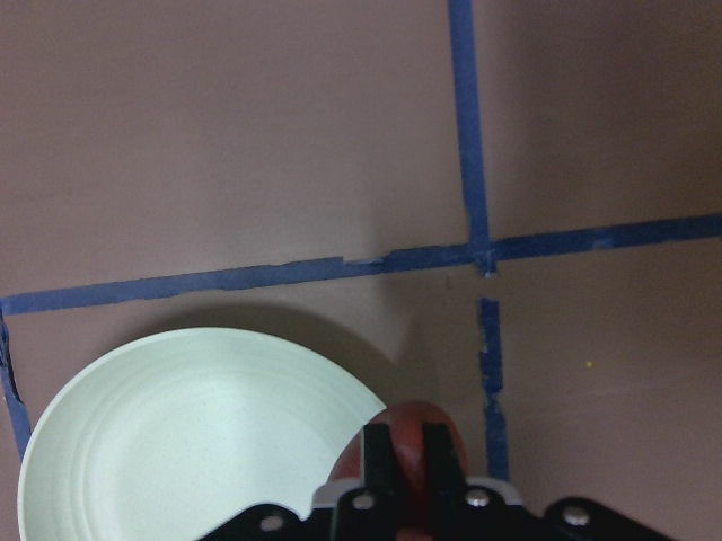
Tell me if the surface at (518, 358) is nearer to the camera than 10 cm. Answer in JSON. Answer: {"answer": false}
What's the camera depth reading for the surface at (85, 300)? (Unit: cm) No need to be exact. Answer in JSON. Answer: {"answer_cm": 25}
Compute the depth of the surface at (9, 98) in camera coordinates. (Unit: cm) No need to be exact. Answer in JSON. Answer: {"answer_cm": 24}
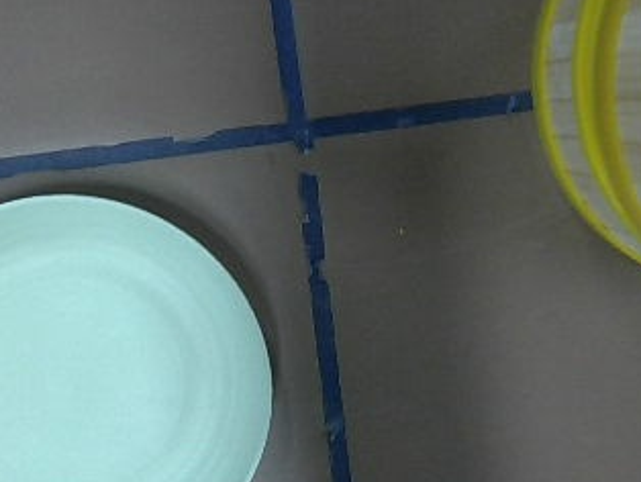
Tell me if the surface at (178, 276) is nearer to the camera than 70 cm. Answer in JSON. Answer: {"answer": true}
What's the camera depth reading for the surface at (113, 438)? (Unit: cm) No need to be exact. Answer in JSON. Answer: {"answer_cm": 48}
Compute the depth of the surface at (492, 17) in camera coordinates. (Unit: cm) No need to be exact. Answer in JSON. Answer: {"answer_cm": 48}
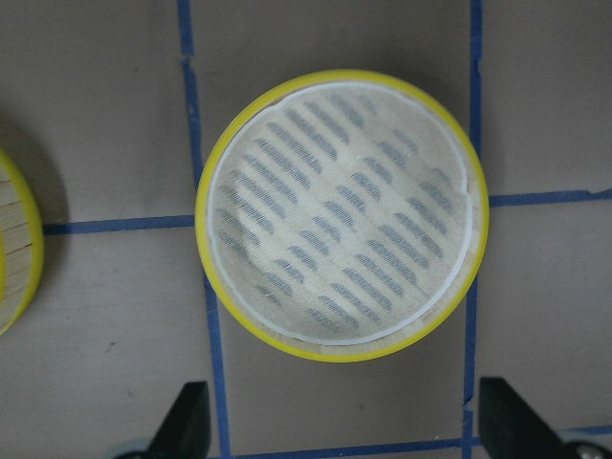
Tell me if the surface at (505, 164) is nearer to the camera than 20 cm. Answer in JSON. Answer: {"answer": false}
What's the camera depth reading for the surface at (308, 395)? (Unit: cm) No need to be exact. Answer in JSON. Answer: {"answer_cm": 43}
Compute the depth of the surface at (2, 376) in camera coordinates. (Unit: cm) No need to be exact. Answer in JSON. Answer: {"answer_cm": 41}
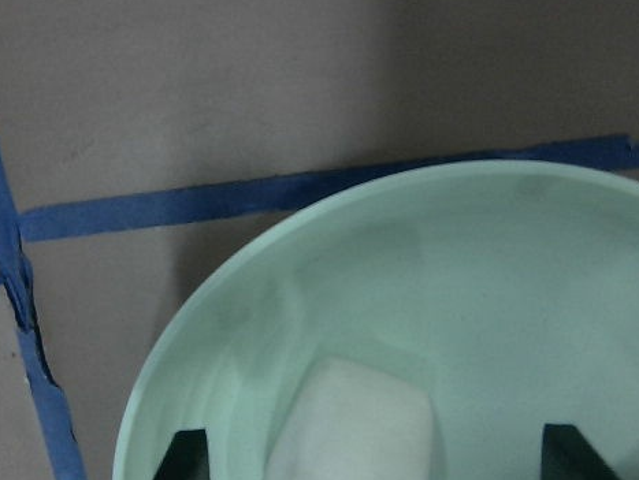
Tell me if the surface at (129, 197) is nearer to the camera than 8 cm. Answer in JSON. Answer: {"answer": false}
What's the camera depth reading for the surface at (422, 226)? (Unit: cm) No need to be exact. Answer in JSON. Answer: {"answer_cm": 17}
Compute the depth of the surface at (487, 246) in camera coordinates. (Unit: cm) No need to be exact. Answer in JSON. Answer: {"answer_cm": 17}
